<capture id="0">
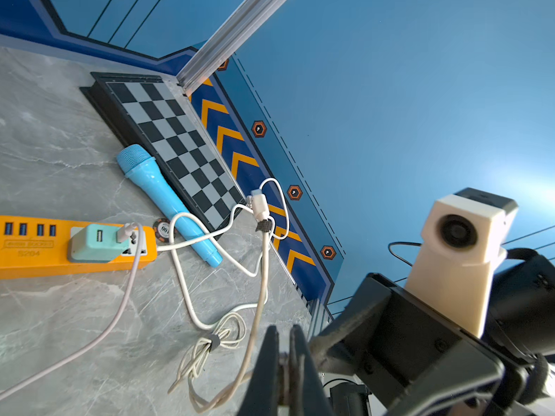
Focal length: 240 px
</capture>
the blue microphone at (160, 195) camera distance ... 394 mm
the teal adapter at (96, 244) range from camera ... 247 mm
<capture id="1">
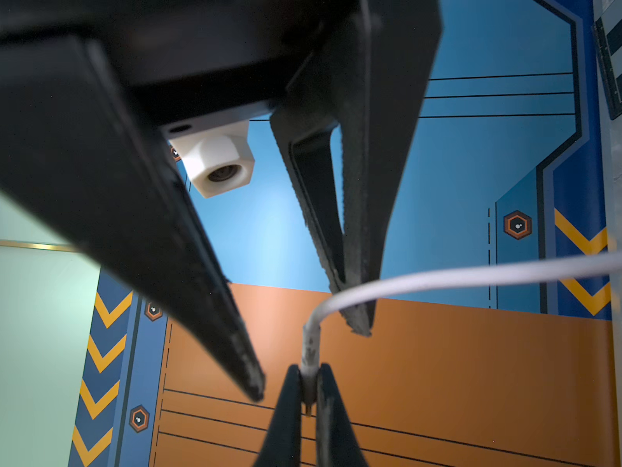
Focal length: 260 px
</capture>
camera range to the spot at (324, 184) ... 94 mm
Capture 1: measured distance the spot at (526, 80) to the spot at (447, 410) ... 563 mm
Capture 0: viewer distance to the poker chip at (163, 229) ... 404 mm
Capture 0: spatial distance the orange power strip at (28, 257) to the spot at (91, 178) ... 141 mm
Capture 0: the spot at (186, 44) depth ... 580 mm
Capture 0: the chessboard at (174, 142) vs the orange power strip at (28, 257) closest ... The orange power strip
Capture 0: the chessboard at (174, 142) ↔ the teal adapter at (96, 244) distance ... 262 mm
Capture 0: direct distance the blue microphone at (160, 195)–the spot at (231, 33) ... 444 mm
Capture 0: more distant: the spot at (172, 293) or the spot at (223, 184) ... The spot at (223, 184)
